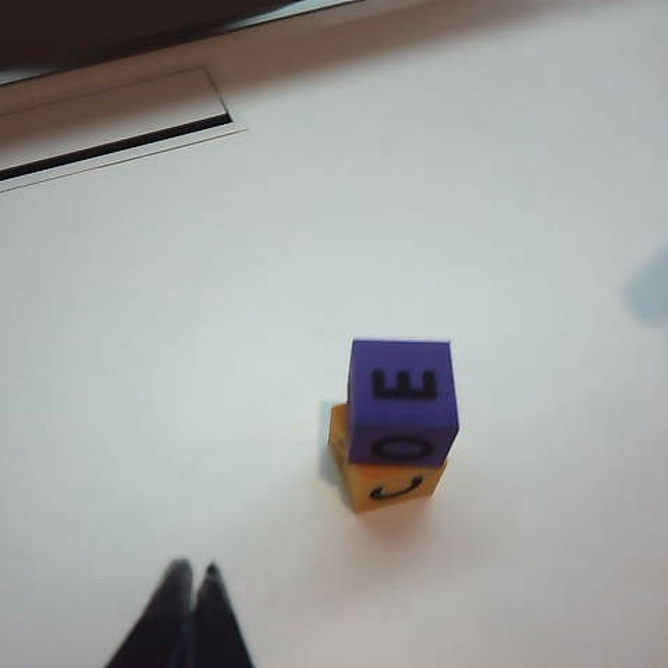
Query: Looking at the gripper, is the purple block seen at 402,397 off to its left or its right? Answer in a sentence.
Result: The purple block seen at 402,397 lies to the gripper's right.
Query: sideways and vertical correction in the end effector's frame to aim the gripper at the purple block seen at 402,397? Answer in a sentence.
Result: The in-plane displacement from the gripper axis to the purple block seen at 402,397 amounts to 79 millimeters right and 100 millimeters down.
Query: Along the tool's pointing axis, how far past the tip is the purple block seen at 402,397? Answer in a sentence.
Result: Only counting the approach direction, the purple block seen at 402,397 is forward of the fingertip plane by 196 millimeters.
